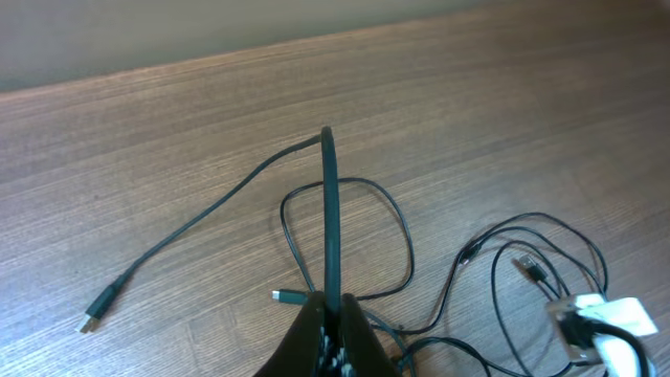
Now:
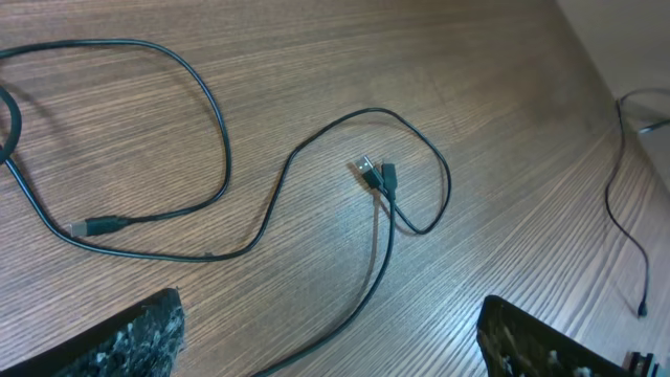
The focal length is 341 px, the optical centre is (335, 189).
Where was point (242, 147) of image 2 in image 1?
[421, 247]
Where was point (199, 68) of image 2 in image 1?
[392, 189]
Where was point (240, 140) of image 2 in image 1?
[420, 242]
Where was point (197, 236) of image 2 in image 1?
[394, 311]
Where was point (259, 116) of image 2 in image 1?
[432, 223]
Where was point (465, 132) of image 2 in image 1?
[615, 229]
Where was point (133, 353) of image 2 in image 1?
on the gripper
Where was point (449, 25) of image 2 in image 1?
[594, 125]
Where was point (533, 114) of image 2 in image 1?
out of view
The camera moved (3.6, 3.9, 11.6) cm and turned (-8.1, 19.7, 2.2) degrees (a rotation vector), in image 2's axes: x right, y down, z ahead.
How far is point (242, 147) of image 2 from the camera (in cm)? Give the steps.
In image 1: (421, 247)
Lens distortion: small
With the camera's turn undone = (421, 247) rotated by (8.1, -19.7, -2.2) degrees = (303, 196)
Disparity in x = 303 - 242 = 61 px
Pixels from centre = 303 - 335 = -32 px
Depth = (focal length · move right - pixels from centre · move ahead) / disparity = (341 · 3.6 - (-32) · 11.6) / 61 = (1227.6 - (-371.2)) / 61 = 1598.8 / 61 = 26.2 cm
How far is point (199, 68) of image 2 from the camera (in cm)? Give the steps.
In image 1: (392, 189)
Lens distortion: small
With the camera's turn undone = (392, 189) rotated by (8.1, -19.7, -2.2) degrees = (272, 140)
Disparity in x = 272 - 199 = 73 px
Pixels from centre = 272 - 335 = -63 px
Depth = (focal length · move right - pixels from centre · move ahead) / disparity = (341 · 3.6 - (-63) · 11.6) / 73 = (1227.6 - (-730.8)) / 73 = 1958.4 / 73 = 26.8 cm
